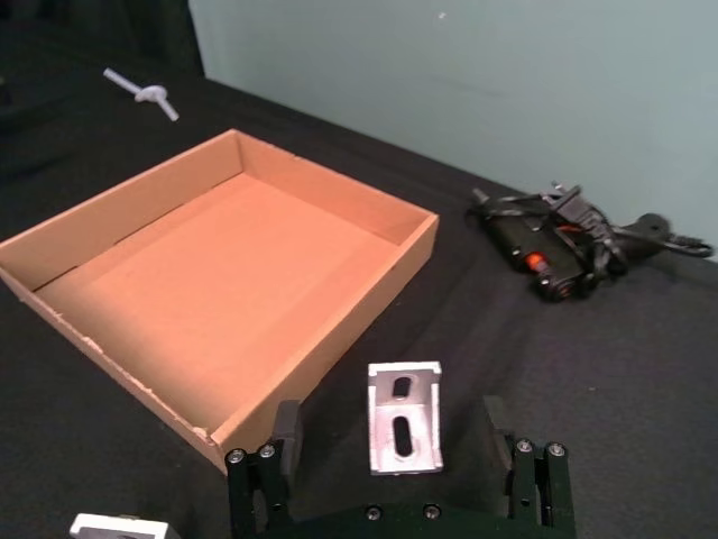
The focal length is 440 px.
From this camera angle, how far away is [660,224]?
1.037 feet

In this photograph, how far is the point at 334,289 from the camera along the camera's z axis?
304 mm

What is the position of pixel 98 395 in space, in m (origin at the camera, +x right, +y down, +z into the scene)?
(-0.144, 0.069, 0.242)

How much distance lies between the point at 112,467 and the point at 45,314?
104 millimetres

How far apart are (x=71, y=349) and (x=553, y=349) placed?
0.296m

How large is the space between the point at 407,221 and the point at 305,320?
10.5 cm

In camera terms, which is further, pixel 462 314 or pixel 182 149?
pixel 182 149

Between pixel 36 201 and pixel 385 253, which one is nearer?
pixel 385 253

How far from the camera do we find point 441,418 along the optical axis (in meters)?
0.242

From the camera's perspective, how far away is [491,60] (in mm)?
635

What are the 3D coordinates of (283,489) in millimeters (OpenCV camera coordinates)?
(-21, 62, 125)

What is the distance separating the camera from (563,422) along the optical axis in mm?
242

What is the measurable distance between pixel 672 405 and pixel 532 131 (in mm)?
509

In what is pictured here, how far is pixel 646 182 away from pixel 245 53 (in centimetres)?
76.0

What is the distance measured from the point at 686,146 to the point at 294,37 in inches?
25.37

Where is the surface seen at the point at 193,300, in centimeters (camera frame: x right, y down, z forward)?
(-10.9, 2.0, 29.1)

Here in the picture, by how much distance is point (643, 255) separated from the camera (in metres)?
0.316

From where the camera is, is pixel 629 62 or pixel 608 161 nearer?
pixel 629 62

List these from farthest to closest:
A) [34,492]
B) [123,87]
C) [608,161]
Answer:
[608,161]
[123,87]
[34,492]

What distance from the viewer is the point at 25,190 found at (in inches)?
14.79

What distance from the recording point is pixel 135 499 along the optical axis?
0.676 ft

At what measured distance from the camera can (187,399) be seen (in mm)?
242

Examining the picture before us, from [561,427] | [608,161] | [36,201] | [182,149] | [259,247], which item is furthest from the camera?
[608,161]
